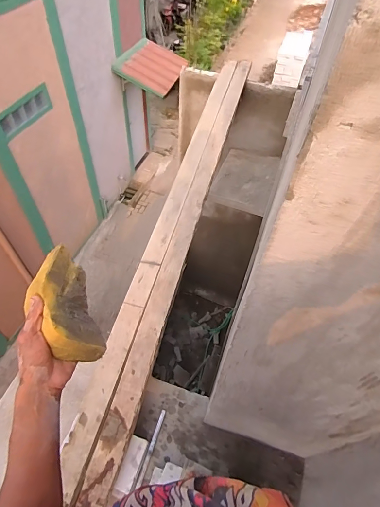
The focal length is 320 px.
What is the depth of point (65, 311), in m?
0.43
